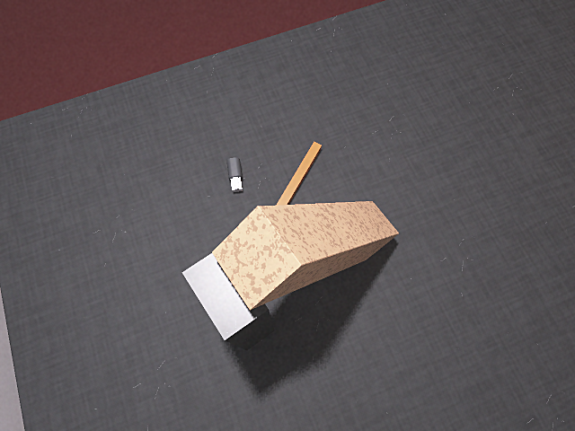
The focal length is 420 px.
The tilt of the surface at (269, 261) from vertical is 54°.
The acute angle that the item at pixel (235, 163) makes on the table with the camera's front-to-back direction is 10°.
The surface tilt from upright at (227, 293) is 90°.
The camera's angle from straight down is 20°.
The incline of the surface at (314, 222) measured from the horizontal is 54°.
